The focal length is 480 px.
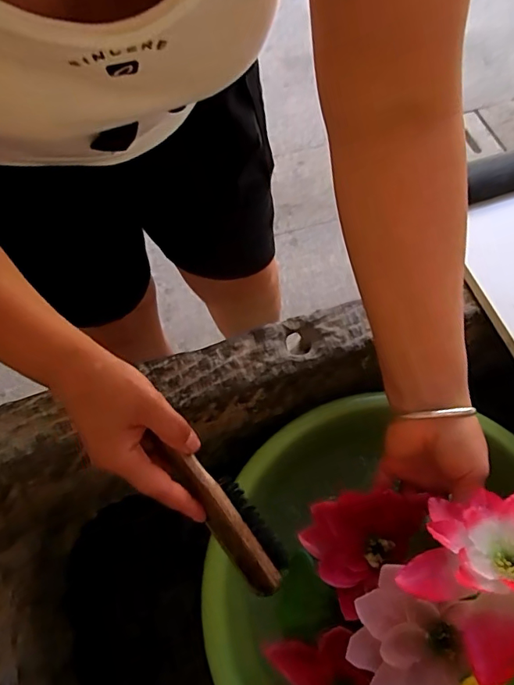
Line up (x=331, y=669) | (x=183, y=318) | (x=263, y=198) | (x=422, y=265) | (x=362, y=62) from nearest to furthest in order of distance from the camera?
(x=362, y=62) → (x=422, y=265) → (x=331, y=669) → (x=263, y=198) → (x=183, y=318)

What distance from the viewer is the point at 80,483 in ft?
1.699

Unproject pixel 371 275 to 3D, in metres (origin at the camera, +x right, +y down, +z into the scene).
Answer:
(0.089, -0.051, 0.364)

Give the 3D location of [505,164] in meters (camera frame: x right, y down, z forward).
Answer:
(0.276, -0.196, 0.517)

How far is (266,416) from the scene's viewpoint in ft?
1.723

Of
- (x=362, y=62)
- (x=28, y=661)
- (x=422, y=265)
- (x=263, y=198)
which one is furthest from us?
(x=263, y=198)

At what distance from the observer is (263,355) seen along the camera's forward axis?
0.490m

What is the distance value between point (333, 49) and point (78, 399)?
29.1cm

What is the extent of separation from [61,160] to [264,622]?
46.8 cm

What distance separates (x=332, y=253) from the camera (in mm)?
1323

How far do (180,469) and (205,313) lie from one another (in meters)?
0.897

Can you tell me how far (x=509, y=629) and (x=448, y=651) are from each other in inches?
3.35

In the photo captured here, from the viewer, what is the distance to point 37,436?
1.517 feet

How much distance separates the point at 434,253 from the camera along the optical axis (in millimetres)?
338

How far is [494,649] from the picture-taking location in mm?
260

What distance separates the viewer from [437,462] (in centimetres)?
36.6

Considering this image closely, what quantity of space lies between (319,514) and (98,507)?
29.0 cm

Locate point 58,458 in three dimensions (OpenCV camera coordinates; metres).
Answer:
(-0.185, 0.111, 0.472)

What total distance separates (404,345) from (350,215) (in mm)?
107

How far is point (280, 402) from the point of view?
0.511 metres

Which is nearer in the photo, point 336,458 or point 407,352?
point 407,352

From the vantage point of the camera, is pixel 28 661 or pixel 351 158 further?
pixel 28 661

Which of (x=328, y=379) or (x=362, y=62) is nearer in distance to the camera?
(x=362, y=62)
